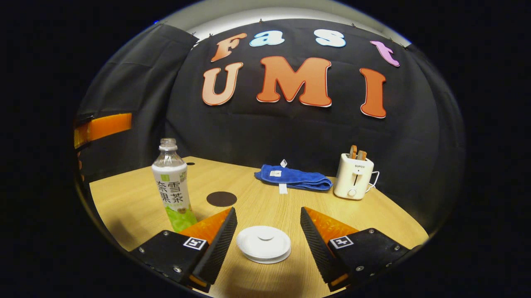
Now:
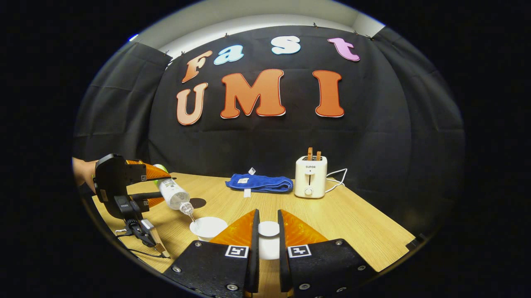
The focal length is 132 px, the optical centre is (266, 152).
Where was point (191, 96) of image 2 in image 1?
[222, 75]
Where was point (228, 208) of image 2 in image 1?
[267, 207]
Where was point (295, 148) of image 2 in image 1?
[334, 144]
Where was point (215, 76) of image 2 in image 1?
[252, 57]
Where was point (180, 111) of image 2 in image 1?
[206, 90]
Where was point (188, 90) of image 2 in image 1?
[218, 69]
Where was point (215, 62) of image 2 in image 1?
[251, 43]
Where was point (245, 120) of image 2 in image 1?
[285, 107]
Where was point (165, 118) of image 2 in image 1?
[188, 97]
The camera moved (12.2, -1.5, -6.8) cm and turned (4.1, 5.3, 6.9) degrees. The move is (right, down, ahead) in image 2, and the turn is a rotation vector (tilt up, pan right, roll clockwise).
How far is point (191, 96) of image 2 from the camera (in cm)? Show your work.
Match in image 1: (222, 75)
Lens distortion: too large to triangulate
Depth by eye ~ 73.8 cm
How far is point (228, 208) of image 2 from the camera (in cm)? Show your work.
Match in image 1: (267, 207)
Lens distortion: too large to triangulate
Depth by eye ~ 40.6 cm
